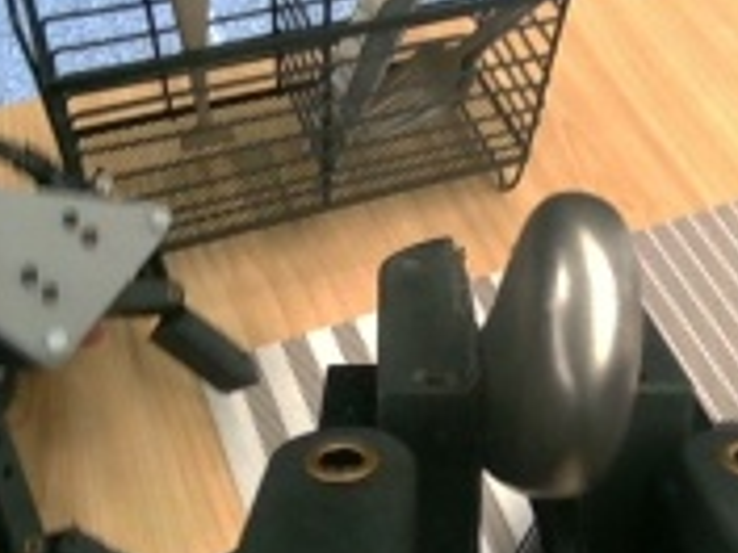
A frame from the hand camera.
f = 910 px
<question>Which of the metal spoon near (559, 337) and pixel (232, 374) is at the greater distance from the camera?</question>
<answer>pixel (232, 374)</answer>
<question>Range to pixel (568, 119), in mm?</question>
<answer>486</answer>
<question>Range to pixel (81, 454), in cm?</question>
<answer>36.8</answer>
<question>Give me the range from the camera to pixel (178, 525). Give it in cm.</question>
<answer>35.2</answer>
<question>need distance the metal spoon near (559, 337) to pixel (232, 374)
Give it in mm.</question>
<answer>291</answer>
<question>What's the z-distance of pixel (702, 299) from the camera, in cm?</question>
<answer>42.1</answer>
